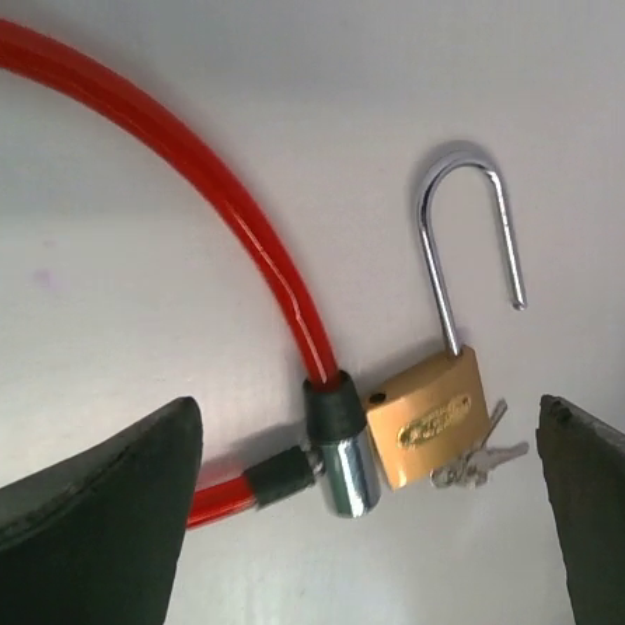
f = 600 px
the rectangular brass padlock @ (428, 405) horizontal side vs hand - right
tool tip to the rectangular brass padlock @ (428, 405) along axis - 0.061 m
